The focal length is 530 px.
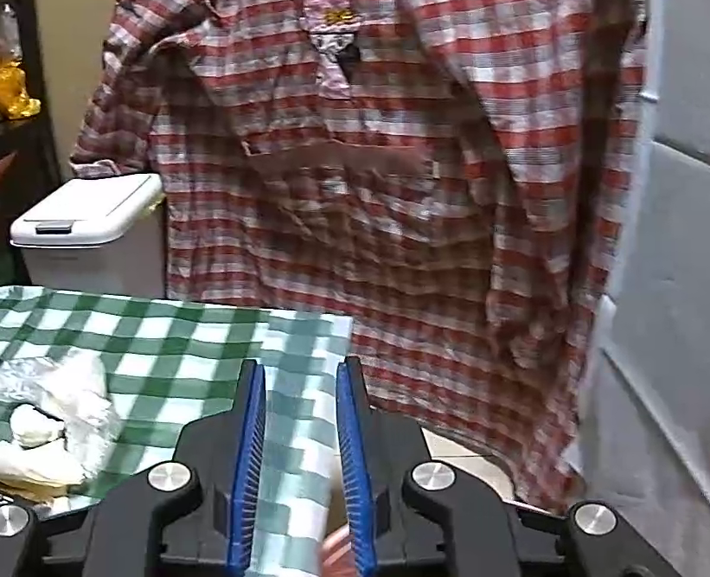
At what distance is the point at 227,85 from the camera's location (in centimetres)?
71.9

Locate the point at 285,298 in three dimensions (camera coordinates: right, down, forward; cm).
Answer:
(-11.6, 1.6, 89.2)

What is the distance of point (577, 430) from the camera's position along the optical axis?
0.52 meters

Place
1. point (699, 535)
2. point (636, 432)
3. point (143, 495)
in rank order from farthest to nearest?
point (636, 432) > point (699, 535) > point (143, 495)

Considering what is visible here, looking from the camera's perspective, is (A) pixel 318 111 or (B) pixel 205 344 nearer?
(B) pixel 205 344

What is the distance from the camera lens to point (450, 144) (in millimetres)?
602

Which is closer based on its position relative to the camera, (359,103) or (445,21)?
(445,21)

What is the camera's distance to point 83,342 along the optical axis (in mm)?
482

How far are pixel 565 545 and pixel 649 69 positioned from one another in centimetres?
42.6

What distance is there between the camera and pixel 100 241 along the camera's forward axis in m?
0.66

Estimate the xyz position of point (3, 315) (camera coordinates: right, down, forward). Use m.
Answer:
(-0.399, 0.038, 0.513)

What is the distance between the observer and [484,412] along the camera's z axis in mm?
735

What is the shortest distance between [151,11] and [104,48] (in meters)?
0.11

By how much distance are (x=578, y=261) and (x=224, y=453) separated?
499 mm

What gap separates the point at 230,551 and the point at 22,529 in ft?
0.10

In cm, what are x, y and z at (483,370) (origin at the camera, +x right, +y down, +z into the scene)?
(17.9, 11.4, 71.6)

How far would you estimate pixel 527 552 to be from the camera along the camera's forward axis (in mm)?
71

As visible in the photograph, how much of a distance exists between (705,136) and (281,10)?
0.58m

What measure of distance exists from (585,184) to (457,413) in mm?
408

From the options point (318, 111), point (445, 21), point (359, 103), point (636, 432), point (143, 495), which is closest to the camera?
point (143, 495)

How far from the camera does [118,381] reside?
44.0 centimetres

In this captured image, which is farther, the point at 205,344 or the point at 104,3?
the point at 104,3

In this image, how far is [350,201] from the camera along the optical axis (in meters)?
0.73
